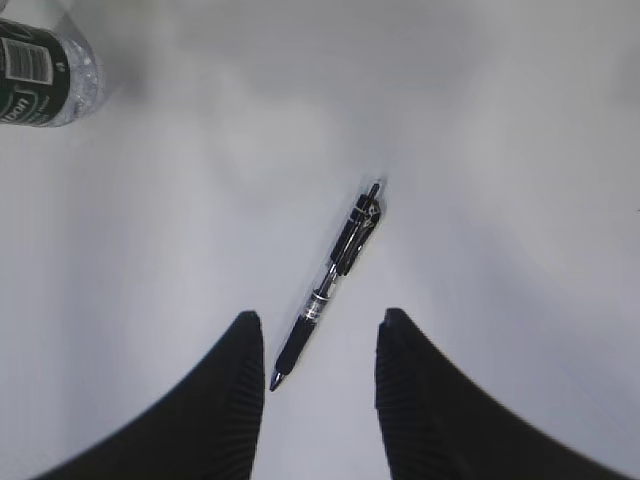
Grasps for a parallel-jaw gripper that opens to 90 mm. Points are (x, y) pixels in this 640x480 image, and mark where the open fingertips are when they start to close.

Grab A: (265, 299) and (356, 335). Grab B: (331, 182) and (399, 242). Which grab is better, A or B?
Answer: A

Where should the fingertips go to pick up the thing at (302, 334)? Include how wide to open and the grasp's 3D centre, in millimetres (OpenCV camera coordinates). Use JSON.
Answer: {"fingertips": [[297, 283], [344, 311]], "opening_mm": 34, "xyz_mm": [-1, 47, 302]}

